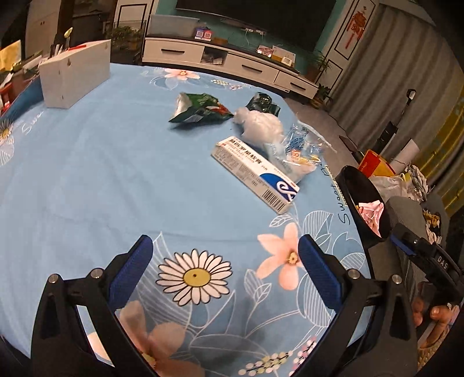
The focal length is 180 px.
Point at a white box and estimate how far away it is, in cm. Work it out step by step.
Location: (263, 178)
Opposite edges: (220, 141), (291, 202)
Apparent span = √((291 - 220)² + (202 - 141)²) = 94 px
Physical span ≈ 13.1 cm
Distance from the camera = focal length · physical span / apparent span = 180 · 13.1 / 94 = 25.1 cm
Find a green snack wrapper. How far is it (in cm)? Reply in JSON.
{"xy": [194, 108], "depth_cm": 24.8}
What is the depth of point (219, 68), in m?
1.548
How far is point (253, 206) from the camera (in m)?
0.230
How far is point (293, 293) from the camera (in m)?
0.169
